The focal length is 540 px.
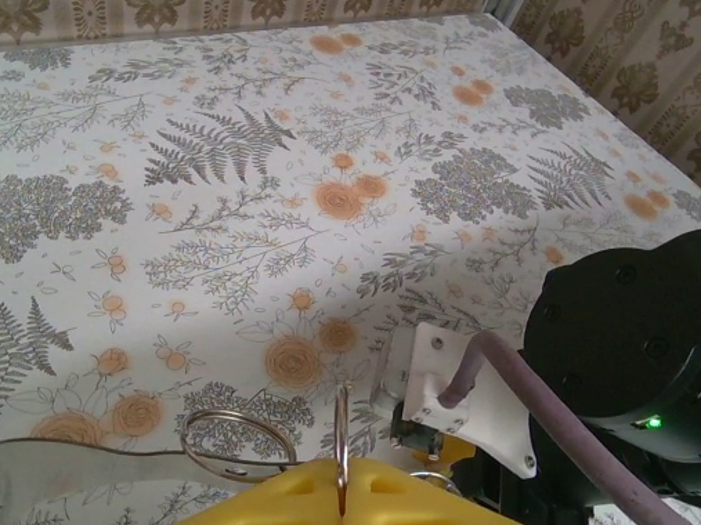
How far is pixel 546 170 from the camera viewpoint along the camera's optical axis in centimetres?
61.8

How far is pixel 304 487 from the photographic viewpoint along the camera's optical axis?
79 millimetres

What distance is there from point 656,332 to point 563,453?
0.352 feet

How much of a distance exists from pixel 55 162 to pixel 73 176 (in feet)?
0.069

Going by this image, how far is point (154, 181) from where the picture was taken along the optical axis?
43.9 cm

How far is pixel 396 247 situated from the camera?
468mm

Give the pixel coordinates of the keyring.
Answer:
(340, 430)

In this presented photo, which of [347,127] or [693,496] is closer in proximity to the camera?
[693,496]

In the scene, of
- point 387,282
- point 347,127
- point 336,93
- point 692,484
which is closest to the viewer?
point 692,484

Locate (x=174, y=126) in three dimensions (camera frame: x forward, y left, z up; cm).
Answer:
(48.8, 15.9, 12.3)

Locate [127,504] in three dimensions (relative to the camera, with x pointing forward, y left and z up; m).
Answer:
(0.282, 0.121, -0.132)

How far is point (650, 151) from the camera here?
71.8cm

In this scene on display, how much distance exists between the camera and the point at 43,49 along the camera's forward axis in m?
0.505

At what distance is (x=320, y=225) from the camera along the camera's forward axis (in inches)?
18.10

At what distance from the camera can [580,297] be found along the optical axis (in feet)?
0.593

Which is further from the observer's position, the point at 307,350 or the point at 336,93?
the point at 336,93

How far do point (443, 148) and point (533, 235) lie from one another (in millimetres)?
135

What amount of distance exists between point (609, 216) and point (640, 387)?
0.489m
